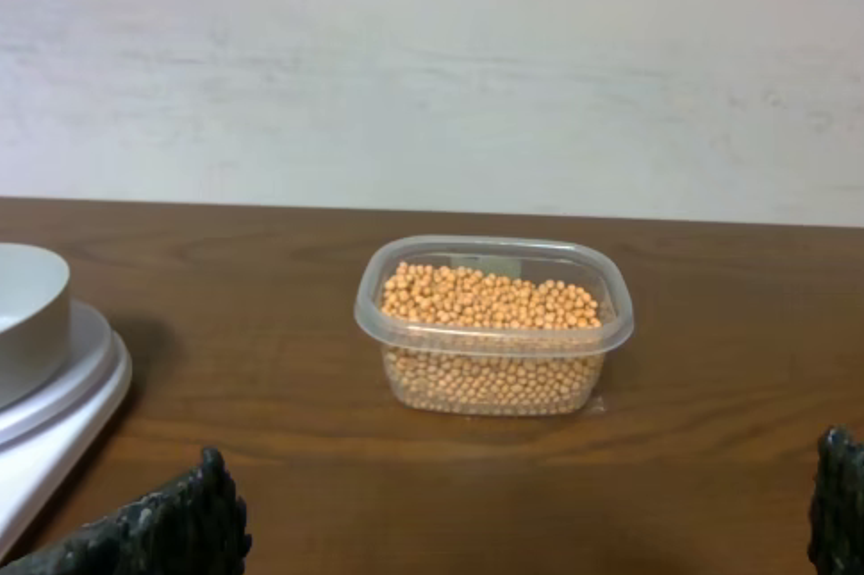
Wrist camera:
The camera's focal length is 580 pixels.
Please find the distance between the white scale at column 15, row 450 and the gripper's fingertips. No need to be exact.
30 centimeters
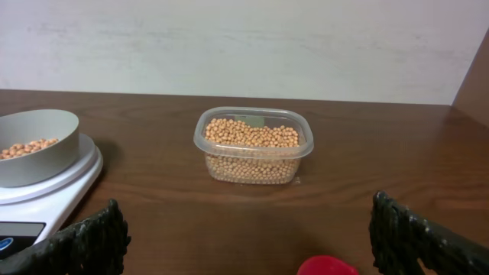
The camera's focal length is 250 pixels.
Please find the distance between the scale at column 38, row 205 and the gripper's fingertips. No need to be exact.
29 centimeters
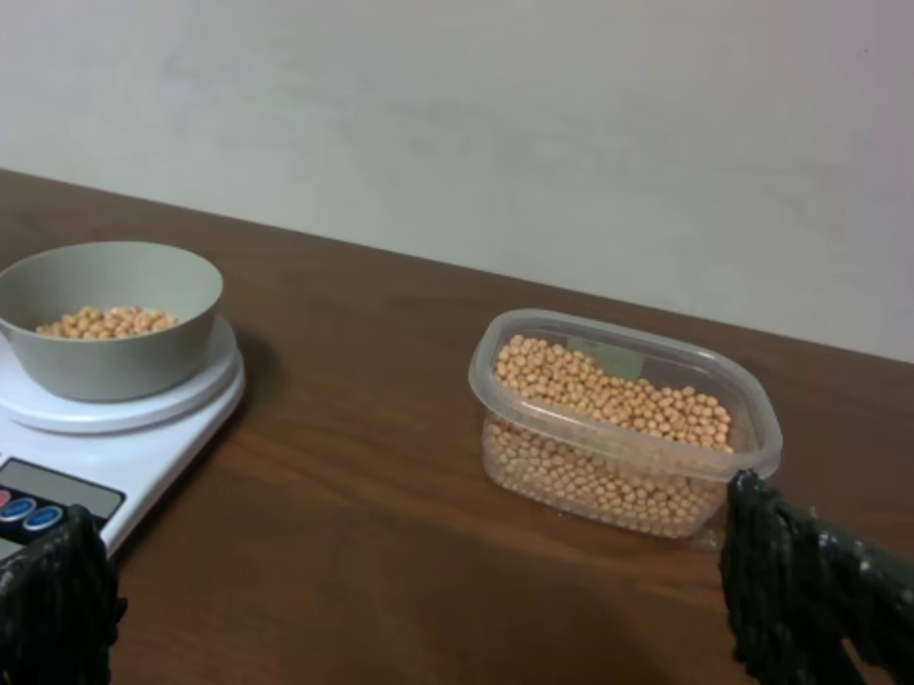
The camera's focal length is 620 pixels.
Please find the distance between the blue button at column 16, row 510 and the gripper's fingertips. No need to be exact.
26 centimeters
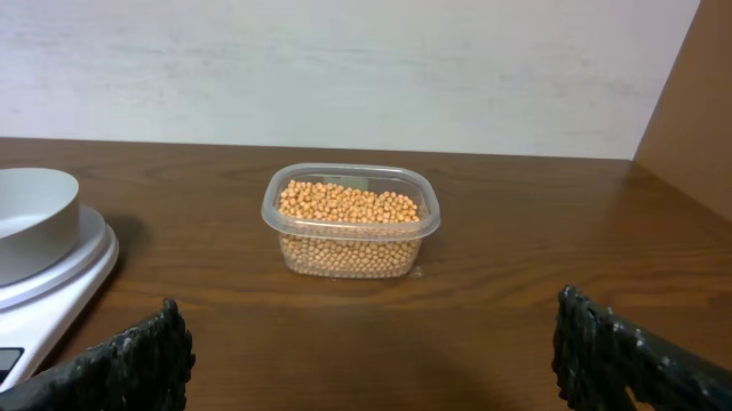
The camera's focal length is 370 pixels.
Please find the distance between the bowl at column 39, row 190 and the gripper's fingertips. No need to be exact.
36 centimeters
